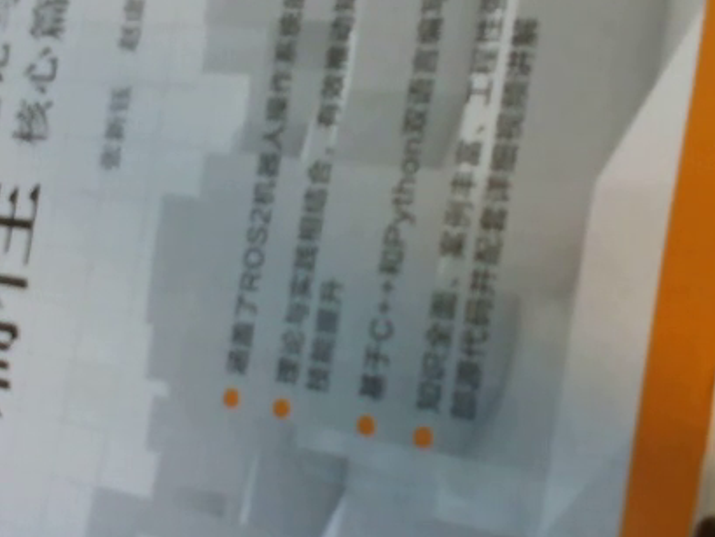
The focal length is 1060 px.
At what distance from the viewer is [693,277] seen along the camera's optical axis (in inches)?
4.82

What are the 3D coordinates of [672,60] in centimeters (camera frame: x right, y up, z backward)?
(3.6, 2.4, -12.5)

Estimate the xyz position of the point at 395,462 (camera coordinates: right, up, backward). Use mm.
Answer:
(5, -25, -133)

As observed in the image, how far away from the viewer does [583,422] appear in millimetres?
125

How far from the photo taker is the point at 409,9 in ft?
0.457

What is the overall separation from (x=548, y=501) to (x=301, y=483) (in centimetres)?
3.3

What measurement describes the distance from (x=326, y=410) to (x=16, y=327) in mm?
53

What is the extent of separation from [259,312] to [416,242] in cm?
2.4

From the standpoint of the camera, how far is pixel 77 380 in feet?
0.507

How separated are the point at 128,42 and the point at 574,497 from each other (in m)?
0.091

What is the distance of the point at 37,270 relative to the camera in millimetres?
160

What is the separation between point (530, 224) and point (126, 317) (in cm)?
6.0

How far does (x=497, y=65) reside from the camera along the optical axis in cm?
13.3

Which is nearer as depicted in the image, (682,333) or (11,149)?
(682,333)

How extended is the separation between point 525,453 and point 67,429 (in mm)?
68

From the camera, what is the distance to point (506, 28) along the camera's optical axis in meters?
0.134

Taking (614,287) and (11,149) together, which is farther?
(11,149)

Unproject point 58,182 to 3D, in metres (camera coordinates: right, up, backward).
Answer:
(-0.045, 0.013, -0.160)

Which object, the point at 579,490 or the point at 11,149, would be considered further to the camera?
the point at 11,149

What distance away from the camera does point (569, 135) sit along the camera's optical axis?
12.9cm

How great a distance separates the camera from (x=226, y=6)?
0.151 meters
